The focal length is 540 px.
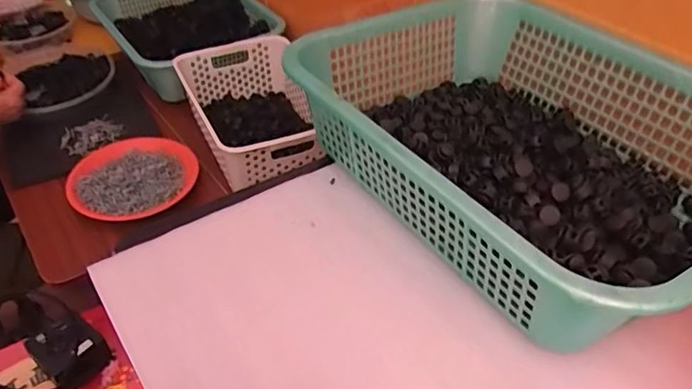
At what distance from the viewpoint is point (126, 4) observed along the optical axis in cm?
124.5

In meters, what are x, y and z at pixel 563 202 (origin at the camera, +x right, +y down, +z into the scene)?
(0.183, 0.008, 0.473)

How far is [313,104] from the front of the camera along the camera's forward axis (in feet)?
1.677

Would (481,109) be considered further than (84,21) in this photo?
No

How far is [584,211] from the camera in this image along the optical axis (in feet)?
1.454

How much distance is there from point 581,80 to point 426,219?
10.66 inches

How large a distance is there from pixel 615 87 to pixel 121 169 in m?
0.698

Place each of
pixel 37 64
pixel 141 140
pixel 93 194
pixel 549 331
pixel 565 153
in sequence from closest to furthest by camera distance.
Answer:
pixel 549 331
pixel 565 153
pixel 93 194
pixel 141 140
pixel 37 64

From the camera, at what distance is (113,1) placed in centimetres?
122.8

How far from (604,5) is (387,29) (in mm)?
212

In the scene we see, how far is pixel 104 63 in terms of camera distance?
3.628 feet

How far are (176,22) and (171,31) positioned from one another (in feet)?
0.074

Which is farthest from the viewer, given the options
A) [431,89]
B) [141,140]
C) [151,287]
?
[141,140]

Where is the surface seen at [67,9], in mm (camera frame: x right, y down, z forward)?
(-740, -487, 1435)

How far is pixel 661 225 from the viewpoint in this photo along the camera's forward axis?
1.541ft

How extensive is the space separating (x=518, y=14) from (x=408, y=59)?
5.08 inches

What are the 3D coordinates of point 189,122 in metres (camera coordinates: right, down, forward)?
(-0.296, -0.134, 1.018)

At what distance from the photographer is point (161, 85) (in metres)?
1.009

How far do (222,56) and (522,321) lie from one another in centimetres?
79.7

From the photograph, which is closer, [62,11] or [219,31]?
[219,31]

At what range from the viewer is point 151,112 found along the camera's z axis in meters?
1.010

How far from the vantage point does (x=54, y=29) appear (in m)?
1.350
